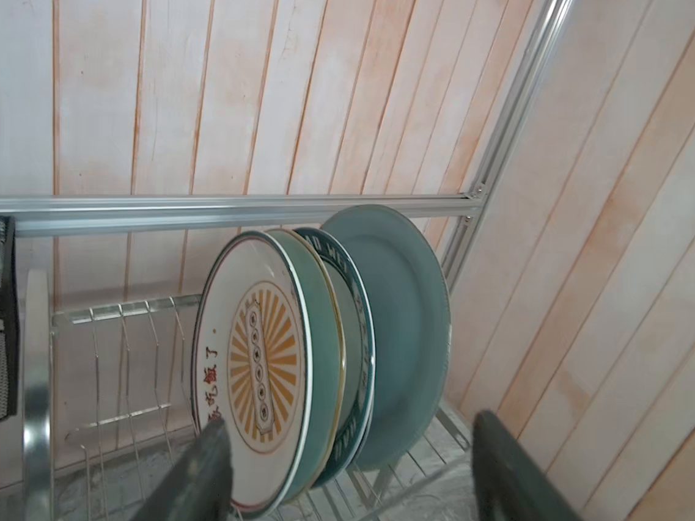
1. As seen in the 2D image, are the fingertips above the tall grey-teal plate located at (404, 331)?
no
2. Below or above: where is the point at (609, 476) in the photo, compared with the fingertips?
below
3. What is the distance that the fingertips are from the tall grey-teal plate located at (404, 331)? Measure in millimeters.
274 mm
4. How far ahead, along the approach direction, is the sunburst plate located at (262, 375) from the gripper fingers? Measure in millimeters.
182 mm
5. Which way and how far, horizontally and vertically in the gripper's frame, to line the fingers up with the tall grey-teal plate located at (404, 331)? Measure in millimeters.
right 50 mm, down 168 mm
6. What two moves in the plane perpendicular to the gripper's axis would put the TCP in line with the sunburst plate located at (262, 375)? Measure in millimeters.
left 69 mm, down 184 mm
